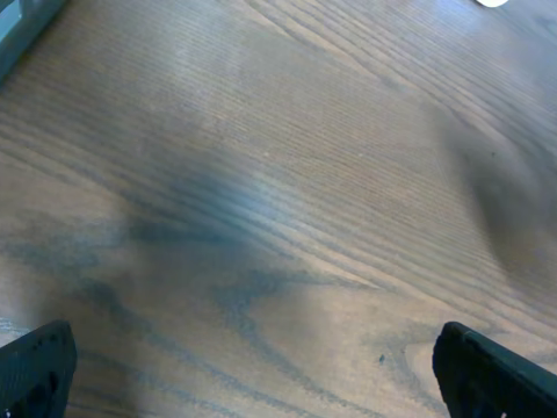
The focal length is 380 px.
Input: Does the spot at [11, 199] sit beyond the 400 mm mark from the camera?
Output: no
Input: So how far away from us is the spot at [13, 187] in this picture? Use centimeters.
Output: 17 cm
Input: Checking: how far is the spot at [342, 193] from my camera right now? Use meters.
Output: 0.26 m
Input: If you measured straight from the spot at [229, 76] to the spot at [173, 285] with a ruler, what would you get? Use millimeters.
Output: 144 mm
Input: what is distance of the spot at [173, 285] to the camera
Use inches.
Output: 7 in
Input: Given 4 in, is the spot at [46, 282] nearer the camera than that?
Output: no
